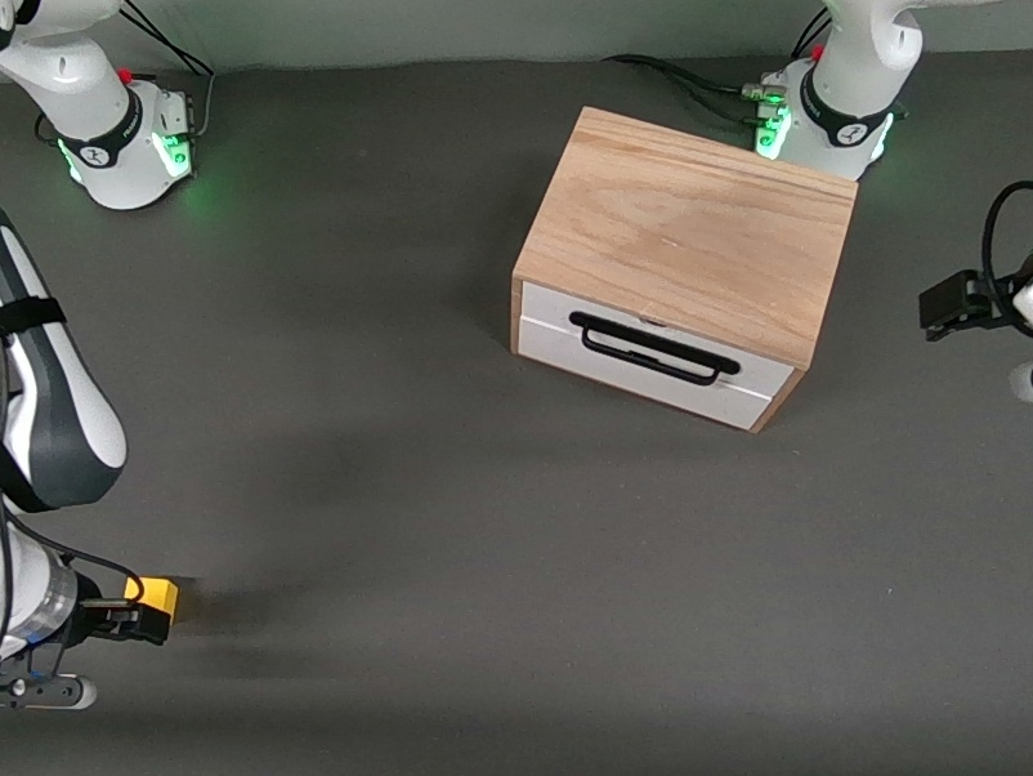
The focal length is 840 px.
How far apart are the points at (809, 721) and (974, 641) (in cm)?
22.5
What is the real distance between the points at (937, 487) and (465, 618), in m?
0.618
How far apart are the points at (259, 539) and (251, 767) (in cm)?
27.5
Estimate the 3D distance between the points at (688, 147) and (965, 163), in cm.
52.4
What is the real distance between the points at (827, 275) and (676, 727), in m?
0.545
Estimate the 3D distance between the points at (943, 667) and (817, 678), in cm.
14.9
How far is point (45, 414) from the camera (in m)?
0.643
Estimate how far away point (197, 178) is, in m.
1.280
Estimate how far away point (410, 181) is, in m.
1.254
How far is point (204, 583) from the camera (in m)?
1.065
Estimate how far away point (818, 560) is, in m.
1.038
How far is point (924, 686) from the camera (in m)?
0.982
